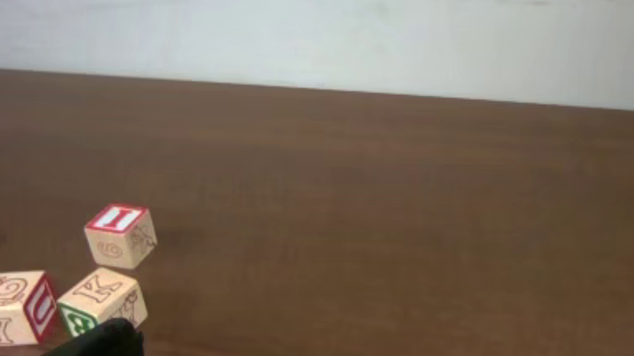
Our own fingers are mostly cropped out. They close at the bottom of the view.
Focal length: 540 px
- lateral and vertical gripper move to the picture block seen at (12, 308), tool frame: left by 21 centimeters and down by 12 centimeters
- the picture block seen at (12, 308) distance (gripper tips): 29 centimeters
